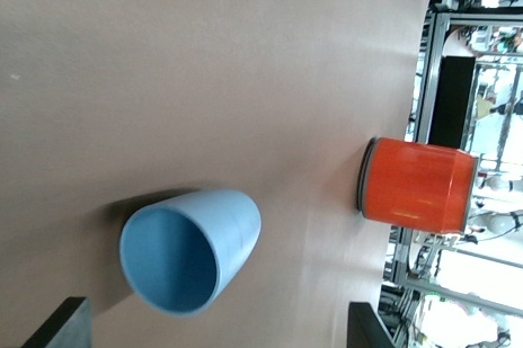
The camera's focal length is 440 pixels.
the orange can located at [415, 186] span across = 19.9 cm
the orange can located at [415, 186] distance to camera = 81.2 cm
